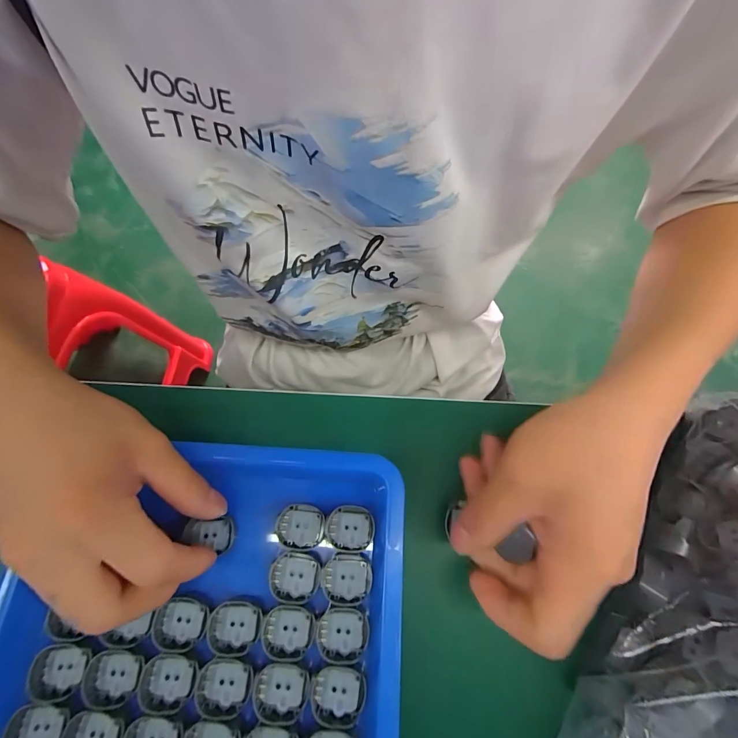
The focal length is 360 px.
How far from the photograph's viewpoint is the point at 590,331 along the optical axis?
3.423 feet

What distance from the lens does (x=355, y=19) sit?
133mm

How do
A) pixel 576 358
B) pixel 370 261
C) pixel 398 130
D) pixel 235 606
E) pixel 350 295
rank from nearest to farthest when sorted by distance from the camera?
pixel 398 130
pixel 235 606
pixel 370 261
pixel 350 295
pixel 576 358

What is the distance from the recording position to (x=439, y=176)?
0.612ft

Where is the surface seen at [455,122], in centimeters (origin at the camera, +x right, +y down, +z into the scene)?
(4.1, -11.6, 17.0)

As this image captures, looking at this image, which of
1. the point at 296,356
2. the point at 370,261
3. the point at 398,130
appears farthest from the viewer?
the point at 296,356

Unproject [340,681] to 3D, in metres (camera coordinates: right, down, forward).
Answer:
(-0.015, 0.165, 0.192)

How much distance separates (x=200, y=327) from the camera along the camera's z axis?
1.023m

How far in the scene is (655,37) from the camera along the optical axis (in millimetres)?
151

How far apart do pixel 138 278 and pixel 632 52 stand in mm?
1223

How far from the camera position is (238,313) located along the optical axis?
12.26 inches

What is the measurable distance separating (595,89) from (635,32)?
21mm

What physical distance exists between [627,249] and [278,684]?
1.252 meters

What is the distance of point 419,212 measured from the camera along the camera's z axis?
203 millimetres

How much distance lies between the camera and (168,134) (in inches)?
7.10

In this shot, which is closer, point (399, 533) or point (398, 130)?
point (398, 130)

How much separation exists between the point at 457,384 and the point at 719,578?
243mm

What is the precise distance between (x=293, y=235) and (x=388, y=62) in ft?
0.385

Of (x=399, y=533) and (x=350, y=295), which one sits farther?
(x=350, y=295)

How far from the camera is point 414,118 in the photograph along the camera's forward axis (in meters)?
0.160

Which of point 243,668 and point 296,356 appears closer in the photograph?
point 243,668

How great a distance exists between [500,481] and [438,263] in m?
0.144

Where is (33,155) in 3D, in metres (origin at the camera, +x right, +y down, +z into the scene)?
(-0.217, -0.138, 0.235)
